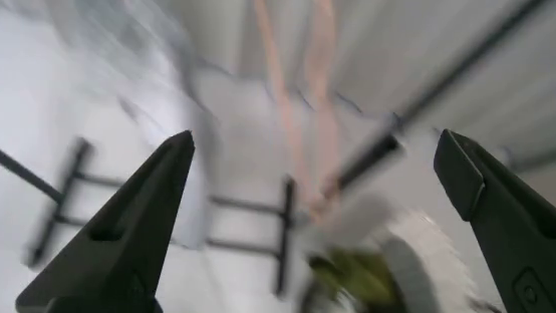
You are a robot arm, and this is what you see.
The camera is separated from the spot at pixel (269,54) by 1.265 m.
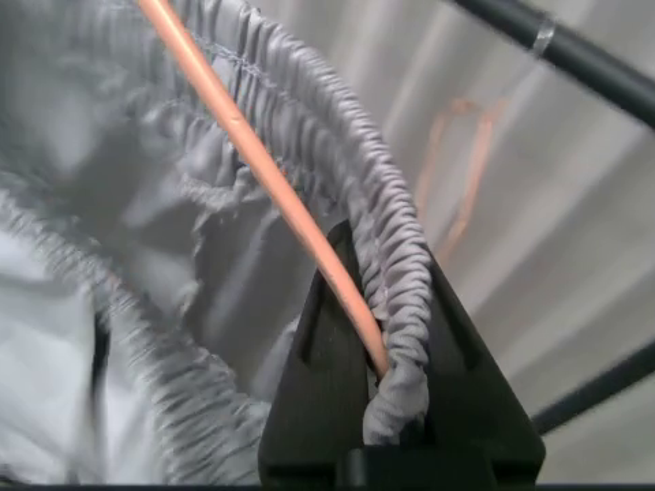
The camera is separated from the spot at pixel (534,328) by 1.059 m.
